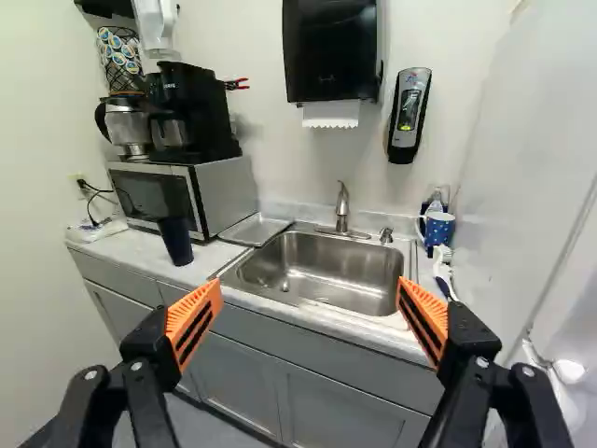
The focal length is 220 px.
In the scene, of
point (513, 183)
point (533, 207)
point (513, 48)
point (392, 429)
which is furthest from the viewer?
point (392, 429)

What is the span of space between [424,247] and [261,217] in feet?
2.427

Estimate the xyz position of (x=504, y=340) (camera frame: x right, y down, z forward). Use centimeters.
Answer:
(29.3, 15.9, 32.5)

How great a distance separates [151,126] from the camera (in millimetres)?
858

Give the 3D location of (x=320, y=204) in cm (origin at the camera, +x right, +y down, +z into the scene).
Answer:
(5.9, -13.3, 104.0)

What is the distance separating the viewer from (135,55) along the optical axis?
2.995ft

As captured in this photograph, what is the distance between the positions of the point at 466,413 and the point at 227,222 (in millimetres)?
993

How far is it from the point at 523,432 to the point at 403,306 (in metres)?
0.088

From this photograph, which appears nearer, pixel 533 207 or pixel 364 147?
pixel 533 207

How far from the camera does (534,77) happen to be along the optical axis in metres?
0.356

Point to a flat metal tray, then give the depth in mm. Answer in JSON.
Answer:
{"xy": [255, 231], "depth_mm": 978}

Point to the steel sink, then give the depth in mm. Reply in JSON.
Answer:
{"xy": [322, 271], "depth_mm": 977}

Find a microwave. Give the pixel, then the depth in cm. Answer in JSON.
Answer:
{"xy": [187, 191], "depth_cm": 79.0}

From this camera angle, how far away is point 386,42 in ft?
2.367

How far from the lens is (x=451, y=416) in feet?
0.271

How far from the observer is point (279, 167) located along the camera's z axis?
105.6 cm

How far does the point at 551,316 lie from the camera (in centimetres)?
24.3

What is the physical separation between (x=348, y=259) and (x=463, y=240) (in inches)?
16.03

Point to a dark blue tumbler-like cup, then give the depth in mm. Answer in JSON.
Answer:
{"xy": [173, 240], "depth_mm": 709}

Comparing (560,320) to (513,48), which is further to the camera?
(513,48)

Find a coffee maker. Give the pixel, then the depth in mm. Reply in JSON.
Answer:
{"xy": [191, 113], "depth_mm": 808}

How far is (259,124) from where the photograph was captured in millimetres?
1006

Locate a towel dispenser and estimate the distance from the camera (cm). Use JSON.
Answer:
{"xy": [334, 50], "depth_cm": 61.8}
